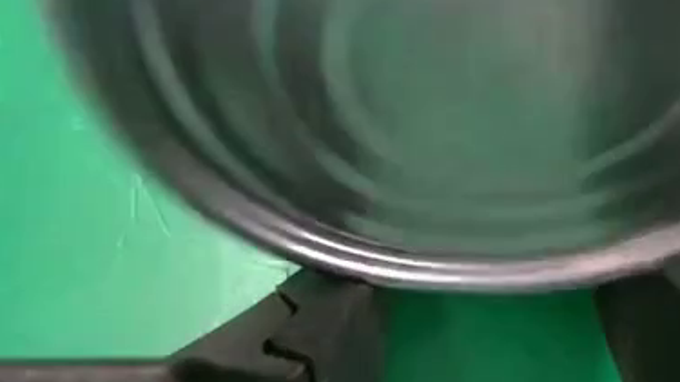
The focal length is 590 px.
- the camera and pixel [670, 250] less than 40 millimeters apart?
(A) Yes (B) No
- (B) No
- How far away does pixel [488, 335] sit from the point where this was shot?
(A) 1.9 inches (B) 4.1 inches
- (B) 4.1 inches
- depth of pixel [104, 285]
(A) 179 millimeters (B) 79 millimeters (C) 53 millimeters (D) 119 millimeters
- (D) 119 millimeters
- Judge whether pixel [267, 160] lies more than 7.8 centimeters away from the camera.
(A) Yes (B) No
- (A) Yes
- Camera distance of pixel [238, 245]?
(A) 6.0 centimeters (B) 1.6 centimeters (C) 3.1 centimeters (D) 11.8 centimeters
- (D) 11.8 centimeters
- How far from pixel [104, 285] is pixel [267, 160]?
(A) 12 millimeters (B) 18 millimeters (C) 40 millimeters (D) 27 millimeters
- (C) 40 millimeters
